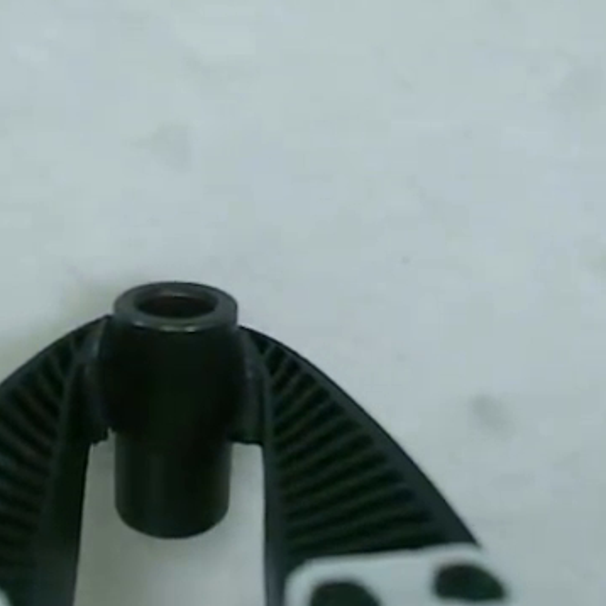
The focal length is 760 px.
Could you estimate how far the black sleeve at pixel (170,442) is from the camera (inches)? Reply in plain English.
The black sleeve at pixel (170,442) lies at roughly 5 in from the camera.
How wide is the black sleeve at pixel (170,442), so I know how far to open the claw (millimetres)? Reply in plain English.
To fit around the black sleeve at pixel (170,442), the fingers should spread 22 mm.
